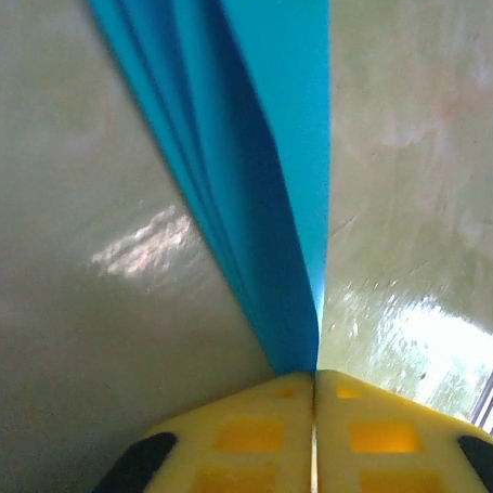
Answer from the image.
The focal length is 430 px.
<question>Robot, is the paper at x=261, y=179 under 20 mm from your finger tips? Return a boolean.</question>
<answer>False</answer>
